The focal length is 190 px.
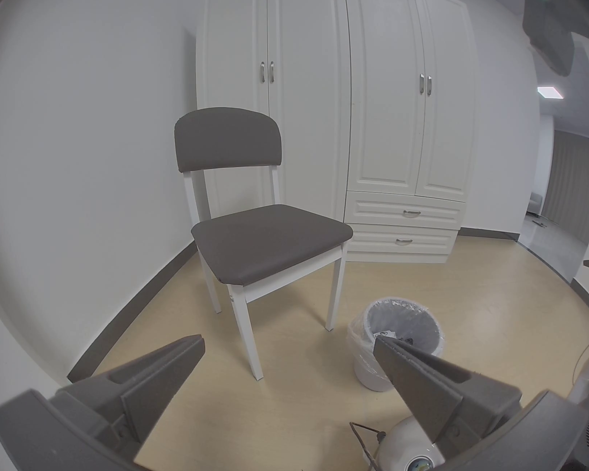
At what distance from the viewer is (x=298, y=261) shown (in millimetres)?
397

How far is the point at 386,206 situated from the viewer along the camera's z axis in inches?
38.90

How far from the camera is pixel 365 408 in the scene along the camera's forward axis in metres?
0.407

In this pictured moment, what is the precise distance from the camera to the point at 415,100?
0.739m

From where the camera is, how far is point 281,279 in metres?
0.409

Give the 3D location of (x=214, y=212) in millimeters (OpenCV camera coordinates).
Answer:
(-483, -144, 1081)

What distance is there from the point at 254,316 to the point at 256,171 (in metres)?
0.728

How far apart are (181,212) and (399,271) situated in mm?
1427

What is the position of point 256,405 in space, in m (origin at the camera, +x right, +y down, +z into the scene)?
(-0.108, 0.504, 0.421)

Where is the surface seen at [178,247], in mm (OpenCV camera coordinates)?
(-731, 70, 1063)

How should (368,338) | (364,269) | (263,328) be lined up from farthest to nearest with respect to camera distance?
(364,269) > (263,328) > (368,338)

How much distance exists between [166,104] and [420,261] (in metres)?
1.862

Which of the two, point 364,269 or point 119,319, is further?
point 364,269

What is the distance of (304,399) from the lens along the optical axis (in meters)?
0.445

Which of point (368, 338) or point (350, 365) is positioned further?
point (350, 365)

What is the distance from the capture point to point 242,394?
44.8 centimetres

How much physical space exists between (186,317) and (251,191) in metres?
0.722

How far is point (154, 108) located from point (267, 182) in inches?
29.76

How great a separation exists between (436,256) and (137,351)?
1726 millimetres

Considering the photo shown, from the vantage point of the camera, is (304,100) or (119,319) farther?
(304,100)

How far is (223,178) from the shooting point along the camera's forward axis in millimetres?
989

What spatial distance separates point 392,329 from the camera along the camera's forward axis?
0.528 meters

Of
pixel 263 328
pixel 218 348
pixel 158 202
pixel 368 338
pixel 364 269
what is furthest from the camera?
pixel 364 269
